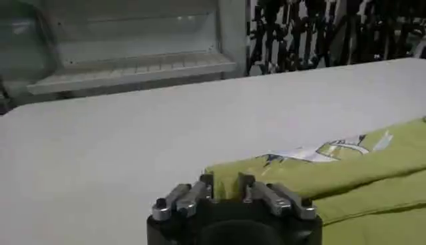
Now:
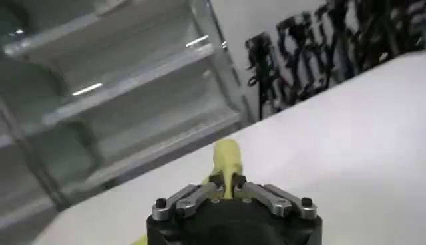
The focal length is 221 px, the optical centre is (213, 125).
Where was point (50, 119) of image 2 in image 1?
out of view
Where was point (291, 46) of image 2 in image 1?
[302, 12]
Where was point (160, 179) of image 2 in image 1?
[154, 101]
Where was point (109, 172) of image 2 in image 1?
[71, 81]
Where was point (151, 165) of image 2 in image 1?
[117, 89]
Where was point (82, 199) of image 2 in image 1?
[30, 103]
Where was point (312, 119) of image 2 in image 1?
[331, 87]
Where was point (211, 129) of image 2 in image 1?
[200, 70]
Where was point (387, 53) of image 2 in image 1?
[378, 54]
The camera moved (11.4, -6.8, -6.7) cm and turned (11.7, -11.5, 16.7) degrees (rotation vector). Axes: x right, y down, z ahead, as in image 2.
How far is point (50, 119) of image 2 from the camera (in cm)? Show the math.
Same point in image 1: out of view, so can't triangulate
Depth by eye ≈ 102.4 cm
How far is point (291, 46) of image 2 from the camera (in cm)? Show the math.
Same point in image 1: (302, 12)
Lens distortion: small
With the camera's turn undone = (302, 12) rotated by (-11.7, 11.5, -16.7) degrees = (315, 30)
Disparity in x = 315 - 291 = 24 px
Pixels from centre = 315 - 213 = 102 px
Depth = (focal length × move right - pixels from centre × move ahead) / disparity = (221 × 11.4 - 102 × (-6.7)) / 24 = (2519.4 - (-683.4)) / 24 = 3202.8 / 24 = 133.5 cm
